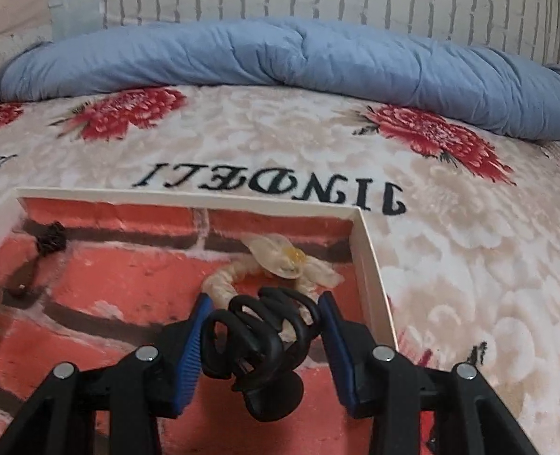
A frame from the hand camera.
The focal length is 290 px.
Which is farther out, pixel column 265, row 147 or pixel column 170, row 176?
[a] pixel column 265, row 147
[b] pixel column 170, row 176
a
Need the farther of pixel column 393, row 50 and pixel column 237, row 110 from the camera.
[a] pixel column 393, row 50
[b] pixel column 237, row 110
a
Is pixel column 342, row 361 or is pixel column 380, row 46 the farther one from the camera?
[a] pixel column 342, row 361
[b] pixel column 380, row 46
b
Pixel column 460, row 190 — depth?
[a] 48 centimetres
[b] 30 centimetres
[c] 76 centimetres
b
